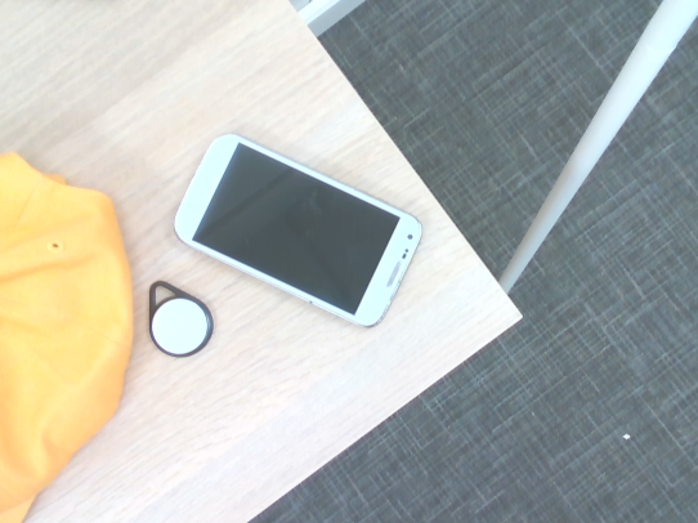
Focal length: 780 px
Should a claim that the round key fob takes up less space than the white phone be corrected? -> no
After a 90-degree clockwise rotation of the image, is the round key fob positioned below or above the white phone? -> above
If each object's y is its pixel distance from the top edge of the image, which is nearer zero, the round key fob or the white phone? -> the white phone
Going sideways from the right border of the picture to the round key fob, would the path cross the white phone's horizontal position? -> yes
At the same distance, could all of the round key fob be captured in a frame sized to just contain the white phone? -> yes
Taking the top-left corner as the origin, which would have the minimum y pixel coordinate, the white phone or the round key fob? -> the white phone
